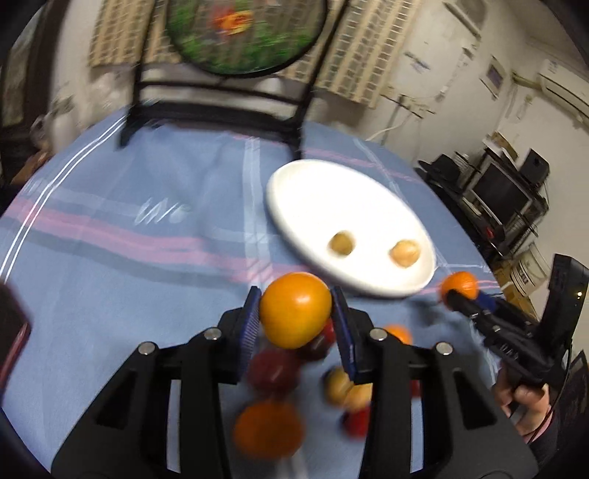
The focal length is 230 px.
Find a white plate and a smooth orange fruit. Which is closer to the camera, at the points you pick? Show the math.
White plate: at (313, 198), depth ≈ 33.0 cm
Smooth orange fruit: at (295, 305), depth ≈ 10.3 cm
Depths: 10.3 < 33.0
Answer: smooth orange fruit
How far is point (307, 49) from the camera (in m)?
0.32
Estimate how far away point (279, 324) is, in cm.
10.3
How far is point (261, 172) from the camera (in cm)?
35.1
